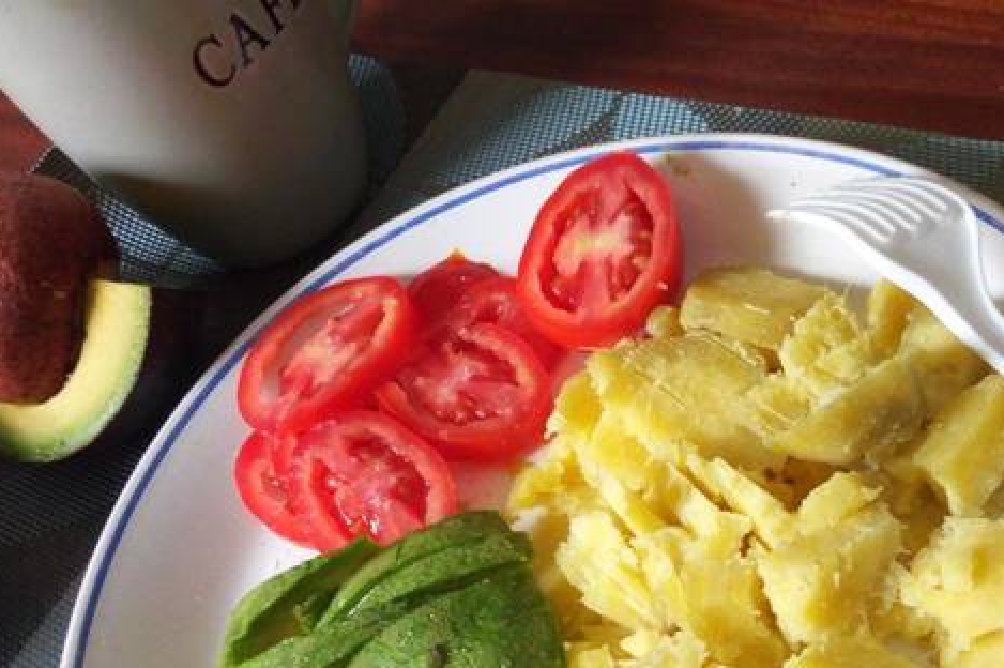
- For a two-finger grasp, how wide is the sliced tomato at x=600, y=253?
Options: 3.7 cm | 6.3 cm
- 3.7 cm
- Which one is less deep in the scene, the green avocado slice at x=459, y=643 or the avocado half at x=78, y=390?
Options: the green avocado slice | the avocado half
- the green avocado slice
- How far away does the sliced tomato at x=600, y=253 sit from the point where this was shot?
Options: 49.5 cm | 23.0 cm
- 49.5 cm
